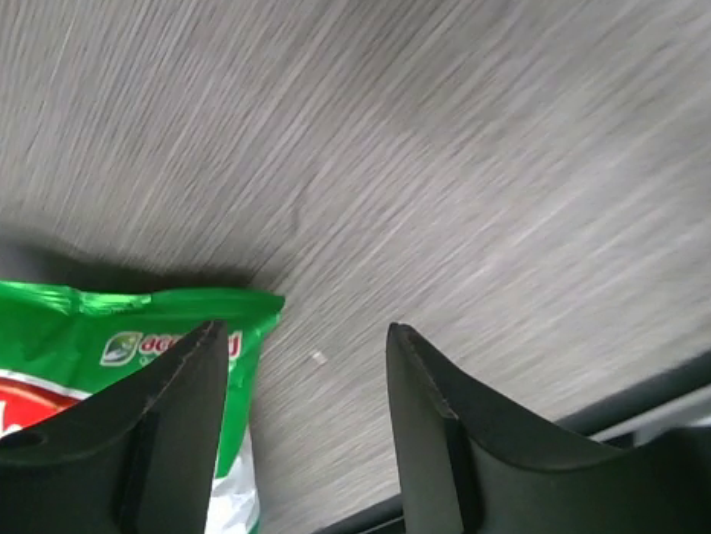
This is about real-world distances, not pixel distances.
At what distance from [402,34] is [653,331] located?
0.143m

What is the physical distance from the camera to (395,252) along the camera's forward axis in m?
0.233

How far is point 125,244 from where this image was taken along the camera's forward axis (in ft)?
0.879

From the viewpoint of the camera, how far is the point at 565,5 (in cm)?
16.5

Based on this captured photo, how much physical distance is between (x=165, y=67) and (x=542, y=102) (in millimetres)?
127

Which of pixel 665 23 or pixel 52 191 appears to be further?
pixel 52 191

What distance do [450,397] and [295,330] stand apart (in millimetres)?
186

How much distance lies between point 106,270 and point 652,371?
0.243 meters

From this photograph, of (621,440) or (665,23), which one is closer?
(665,23)

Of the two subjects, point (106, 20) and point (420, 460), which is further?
point (106, 20)

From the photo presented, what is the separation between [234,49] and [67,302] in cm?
12.9

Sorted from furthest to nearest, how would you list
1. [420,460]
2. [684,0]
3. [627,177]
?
1. [627,177]
2. [684,0]
3. [420,460]

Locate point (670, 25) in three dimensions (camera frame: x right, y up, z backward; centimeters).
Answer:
(8.4, 6.5, -16.3)

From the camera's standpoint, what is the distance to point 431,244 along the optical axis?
0.227m

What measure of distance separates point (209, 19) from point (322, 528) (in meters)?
0.325

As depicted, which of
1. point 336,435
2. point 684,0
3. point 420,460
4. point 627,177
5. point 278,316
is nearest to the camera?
point 420,460

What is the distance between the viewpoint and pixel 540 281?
0.226 metres

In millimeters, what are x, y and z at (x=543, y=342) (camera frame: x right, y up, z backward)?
(75, -30, -244)

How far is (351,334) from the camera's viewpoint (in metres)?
0.268

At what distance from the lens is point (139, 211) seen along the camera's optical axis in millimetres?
252

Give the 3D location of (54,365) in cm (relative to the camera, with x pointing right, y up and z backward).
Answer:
(-12.5, -4.1, -23.9)

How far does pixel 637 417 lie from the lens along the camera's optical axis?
0.255 metres

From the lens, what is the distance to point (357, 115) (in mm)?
200
